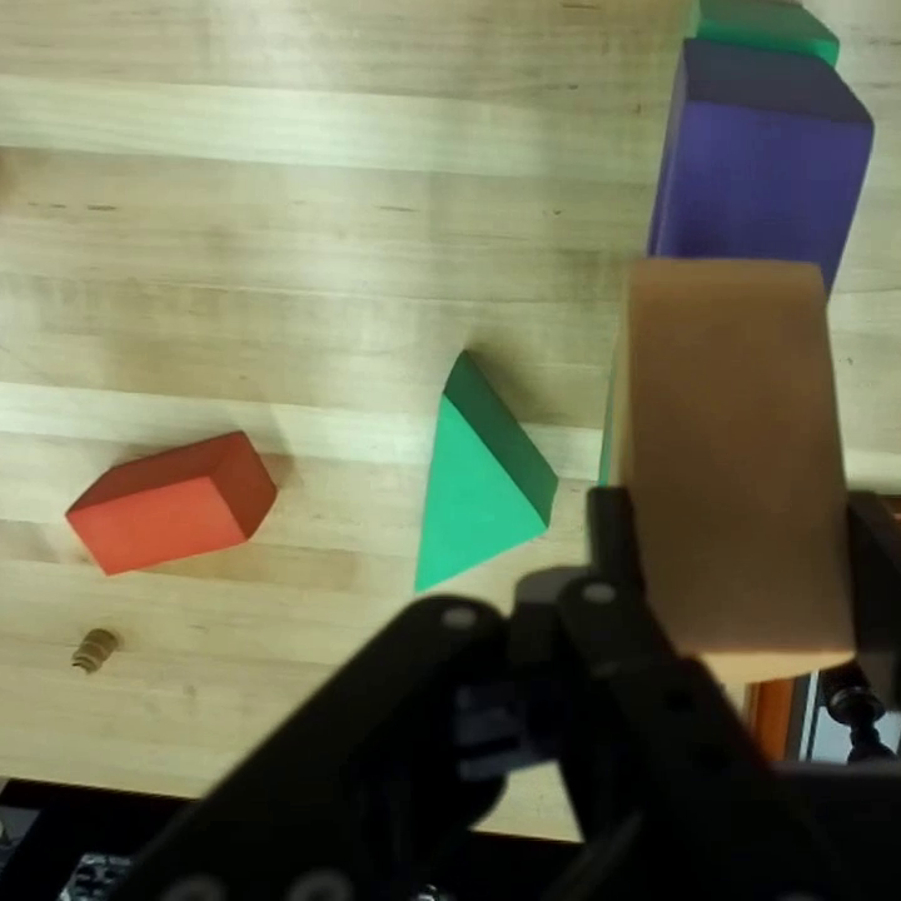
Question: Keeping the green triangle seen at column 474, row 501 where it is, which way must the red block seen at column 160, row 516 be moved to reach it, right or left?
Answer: right

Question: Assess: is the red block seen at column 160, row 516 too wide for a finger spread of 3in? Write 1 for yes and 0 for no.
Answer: 0

